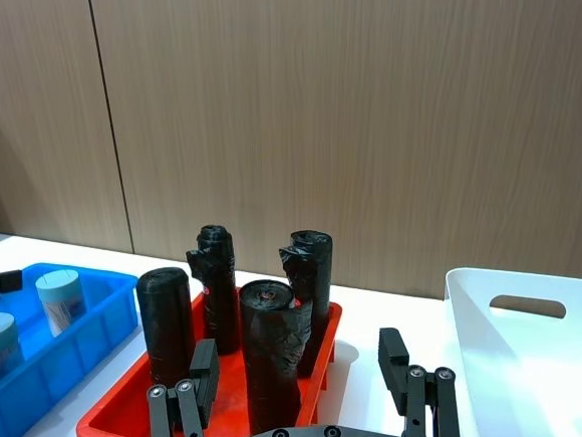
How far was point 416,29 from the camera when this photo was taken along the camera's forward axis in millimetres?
487

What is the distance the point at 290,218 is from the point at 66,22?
0.480 metres

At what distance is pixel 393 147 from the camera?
54.6cm

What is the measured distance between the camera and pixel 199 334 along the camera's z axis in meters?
0.475

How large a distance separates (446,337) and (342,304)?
20.5 cm

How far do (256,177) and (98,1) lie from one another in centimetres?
36.2

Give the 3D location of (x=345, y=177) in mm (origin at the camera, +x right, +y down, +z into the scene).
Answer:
(80, -60, 582)

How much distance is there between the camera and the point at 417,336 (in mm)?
528

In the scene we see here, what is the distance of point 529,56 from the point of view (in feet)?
1.510

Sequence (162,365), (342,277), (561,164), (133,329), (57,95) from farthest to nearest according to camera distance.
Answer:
1. (57,95)
2. (342,277)
3. (133,329)
4. (561,164)
5. (162,365)

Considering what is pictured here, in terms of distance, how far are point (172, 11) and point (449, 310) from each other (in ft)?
1.800

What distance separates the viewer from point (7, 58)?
2.270 feet

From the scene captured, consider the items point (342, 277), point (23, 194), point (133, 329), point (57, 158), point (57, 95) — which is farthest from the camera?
point (23, 194)

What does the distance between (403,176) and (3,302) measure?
1.870 ft

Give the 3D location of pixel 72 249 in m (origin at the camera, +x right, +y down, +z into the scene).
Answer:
(-0.437, 0.063, 0.785)

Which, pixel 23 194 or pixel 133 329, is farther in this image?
pixel 23 194

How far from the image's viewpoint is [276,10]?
53.1 centimetres

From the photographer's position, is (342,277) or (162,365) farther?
(342,277)

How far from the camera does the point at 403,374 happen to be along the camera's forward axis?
14.5cm

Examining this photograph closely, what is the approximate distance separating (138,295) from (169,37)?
0.428m

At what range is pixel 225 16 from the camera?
55.5cm

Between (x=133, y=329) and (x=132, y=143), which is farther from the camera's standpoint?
(x=132, y=143)

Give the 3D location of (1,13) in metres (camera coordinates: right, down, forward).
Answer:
(-0.488, -0.346, 0.663)
